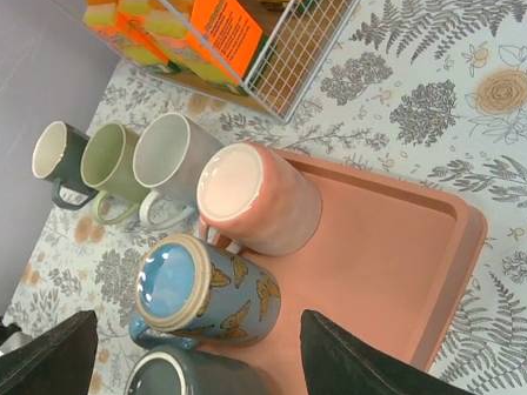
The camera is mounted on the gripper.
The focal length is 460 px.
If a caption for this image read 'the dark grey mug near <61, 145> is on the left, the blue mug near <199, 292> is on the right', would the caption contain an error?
no
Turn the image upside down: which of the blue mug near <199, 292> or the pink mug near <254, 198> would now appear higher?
the blue mug
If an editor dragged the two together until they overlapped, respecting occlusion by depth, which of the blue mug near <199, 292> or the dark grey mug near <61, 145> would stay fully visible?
the blue mug
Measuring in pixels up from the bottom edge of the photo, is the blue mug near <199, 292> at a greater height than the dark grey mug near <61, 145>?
no
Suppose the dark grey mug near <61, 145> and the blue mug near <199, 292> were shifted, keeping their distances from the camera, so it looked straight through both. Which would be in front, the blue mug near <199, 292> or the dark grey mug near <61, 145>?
the blue mug
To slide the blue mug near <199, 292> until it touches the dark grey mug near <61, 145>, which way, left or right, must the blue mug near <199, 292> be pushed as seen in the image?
left
